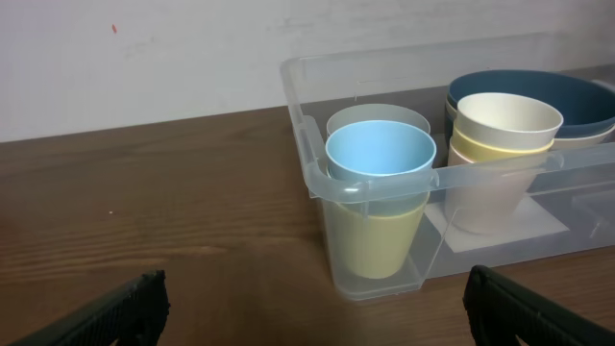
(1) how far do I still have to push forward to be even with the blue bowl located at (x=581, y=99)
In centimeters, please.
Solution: 28.9 cm
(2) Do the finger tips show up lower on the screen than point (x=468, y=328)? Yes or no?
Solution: no
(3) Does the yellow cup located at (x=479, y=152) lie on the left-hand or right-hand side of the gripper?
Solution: right
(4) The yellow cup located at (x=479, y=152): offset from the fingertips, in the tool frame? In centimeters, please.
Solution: 13.9 cm right, 2.4 cm down, 16.5 cm forward
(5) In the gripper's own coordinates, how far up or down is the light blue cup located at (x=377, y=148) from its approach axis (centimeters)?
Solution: 2.2 cm down
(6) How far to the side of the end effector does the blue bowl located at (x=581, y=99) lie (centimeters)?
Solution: 31.5 cm right
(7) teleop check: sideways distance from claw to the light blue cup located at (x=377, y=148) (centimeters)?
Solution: 5.6 cm right
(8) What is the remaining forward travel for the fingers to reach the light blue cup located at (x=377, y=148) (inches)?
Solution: 6.7 in
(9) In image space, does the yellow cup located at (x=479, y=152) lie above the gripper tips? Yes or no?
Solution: yes
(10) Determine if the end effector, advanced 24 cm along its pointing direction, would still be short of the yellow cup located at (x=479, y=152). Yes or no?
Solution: no
